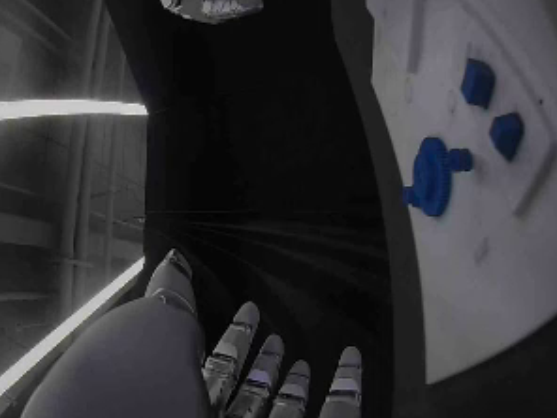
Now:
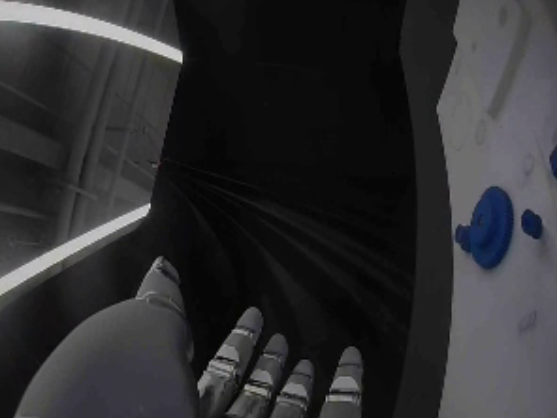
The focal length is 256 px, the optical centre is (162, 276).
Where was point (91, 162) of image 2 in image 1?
[82, 233]
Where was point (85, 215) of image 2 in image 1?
[85, 284]
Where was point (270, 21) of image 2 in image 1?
[218, 52]
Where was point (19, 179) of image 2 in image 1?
[17, 266]
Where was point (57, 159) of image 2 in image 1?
[50, 238]
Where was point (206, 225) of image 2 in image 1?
[198, 262]
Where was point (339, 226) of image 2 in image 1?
[323, 220]
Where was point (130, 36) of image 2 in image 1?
[97, 105]
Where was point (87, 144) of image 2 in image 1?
[75, 216]
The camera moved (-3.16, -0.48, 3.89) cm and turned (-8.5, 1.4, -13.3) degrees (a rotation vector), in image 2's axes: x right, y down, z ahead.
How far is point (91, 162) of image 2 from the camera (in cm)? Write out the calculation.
Same point in image 1: (82, 233)
Lens distortion: too large to triangulate
Depth ≈ 239.1 cm
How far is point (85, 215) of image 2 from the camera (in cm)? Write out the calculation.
Same point in image 1: (85, 284)
Lens distortion: too large to triangulate
Depth ≈ 257.2 cm
